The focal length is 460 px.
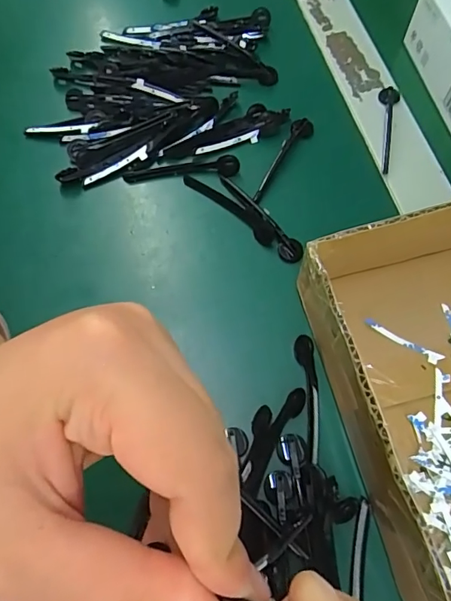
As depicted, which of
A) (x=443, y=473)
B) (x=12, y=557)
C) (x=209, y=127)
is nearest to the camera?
(x=12, y=557)

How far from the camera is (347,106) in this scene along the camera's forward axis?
32.2cm

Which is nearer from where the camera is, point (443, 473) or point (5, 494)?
point (5, 494)

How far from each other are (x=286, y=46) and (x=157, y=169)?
0.145 metres

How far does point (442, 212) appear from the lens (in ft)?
0.732

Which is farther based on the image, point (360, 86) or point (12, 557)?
point (360, 86)

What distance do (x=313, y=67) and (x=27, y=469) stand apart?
1.079ft

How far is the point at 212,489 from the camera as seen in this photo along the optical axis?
10.5 centimetres

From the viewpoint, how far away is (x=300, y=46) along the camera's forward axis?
344 millimetres

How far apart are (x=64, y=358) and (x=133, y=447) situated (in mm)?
26

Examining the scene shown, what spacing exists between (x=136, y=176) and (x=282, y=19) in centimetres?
17.6

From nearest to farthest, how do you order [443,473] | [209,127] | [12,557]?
[12,557] → [443,473] → [209,127]

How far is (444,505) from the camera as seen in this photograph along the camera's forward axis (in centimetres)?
21.4

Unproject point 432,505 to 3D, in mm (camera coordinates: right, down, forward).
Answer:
(96, 95, 215)

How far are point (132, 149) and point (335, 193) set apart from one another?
0.135 m

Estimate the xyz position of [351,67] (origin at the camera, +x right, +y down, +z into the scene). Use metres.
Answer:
(0.092, -0.171, 0.334)

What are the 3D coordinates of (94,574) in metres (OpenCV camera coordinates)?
(-0.030, 0.063, 0.109)

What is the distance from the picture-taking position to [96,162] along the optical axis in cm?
29.8

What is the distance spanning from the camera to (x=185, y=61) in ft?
1.072

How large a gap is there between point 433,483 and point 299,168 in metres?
0.198

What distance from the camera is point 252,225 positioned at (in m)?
0.281

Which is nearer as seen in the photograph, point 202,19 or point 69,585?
point 69,585

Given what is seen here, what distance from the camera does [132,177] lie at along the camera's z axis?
30.1cm
